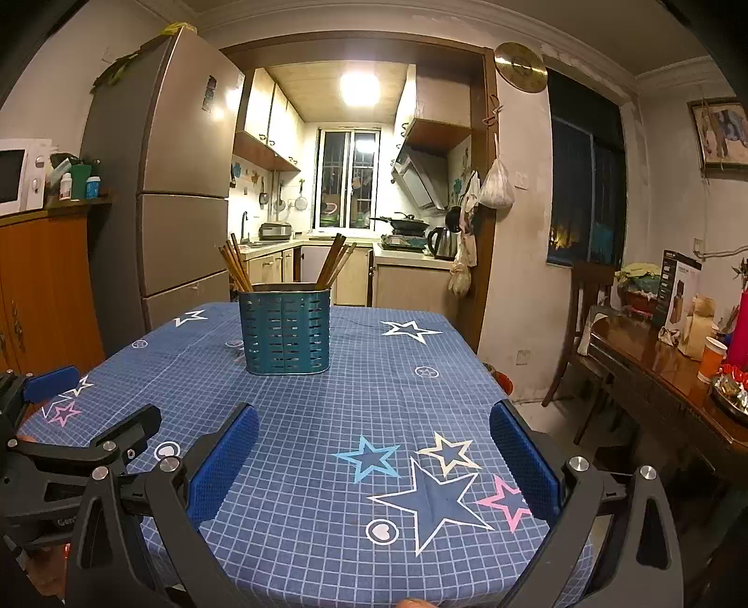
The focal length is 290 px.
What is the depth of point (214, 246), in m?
1.121
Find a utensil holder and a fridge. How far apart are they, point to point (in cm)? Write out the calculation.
Utensil holder: at (284, 317), depth ≈ 43.0 cm
Fridge: at (159, 129), depth ≈ 60.2 cm
Gap in the image plane ≈ 85.4 cm
Depth gap = 60.2 - 43.0 = 17.2 cm
Total distance = √(gap in the image plane² + depth gap²) = √(85.4² + 17.2²) = 87.1 cm
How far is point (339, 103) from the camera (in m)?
2.410
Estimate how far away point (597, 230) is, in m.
1.415
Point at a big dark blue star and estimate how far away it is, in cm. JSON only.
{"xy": [435, 503], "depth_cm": 22.9}
